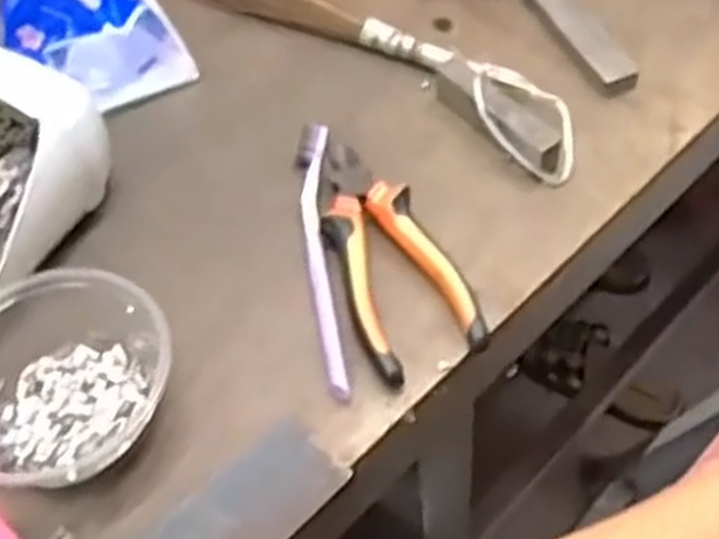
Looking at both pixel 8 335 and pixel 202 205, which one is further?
pixel 202 205

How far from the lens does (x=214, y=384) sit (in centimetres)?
50.7

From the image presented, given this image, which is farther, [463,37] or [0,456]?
[463,37]

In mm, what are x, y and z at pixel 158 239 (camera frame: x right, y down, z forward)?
(-111, -18, 547)

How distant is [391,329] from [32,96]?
22.5 centimetres

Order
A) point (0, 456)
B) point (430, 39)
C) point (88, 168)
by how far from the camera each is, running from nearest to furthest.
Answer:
point (0, 456) → point (88, 168) → point (430, 39)

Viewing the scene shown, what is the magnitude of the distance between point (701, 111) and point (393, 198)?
21.6 centimetres

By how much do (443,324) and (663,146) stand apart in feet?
0.619

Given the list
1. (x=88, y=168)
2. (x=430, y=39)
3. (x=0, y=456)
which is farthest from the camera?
(x=430, y=39)

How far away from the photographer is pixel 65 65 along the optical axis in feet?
1.979

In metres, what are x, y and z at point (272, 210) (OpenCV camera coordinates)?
(-0.049, -0.035, 0.553)

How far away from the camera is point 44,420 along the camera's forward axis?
1.601 feet

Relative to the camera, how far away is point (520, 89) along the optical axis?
582mm

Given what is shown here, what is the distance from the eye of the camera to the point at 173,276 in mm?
532

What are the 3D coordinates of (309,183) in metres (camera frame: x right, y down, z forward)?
(-0.028, -0.051, 0.560)

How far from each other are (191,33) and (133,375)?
0.862 ft

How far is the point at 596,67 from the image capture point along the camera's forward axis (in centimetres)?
58.9

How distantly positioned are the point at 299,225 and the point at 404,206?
61 mm

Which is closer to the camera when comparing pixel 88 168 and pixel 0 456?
pixel 0 456

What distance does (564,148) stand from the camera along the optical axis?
0.564 meters

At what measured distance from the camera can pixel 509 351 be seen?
54.8cm

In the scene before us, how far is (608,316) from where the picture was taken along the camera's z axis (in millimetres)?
1310

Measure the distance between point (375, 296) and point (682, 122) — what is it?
23.1 cm
